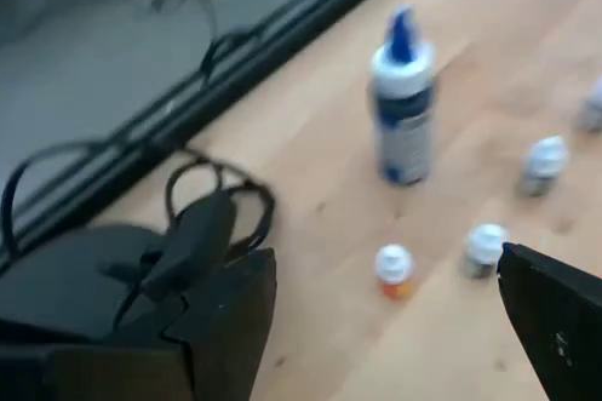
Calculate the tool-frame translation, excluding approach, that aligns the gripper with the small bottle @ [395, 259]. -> It's 13 mm right and 48 mm down.
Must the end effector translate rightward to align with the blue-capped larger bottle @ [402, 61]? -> Yes.
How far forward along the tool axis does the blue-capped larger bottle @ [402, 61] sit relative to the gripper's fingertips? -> Still 100 mm.
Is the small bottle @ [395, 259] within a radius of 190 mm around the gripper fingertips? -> Yes.
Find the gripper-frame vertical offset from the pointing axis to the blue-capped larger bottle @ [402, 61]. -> Move 48 mm up.
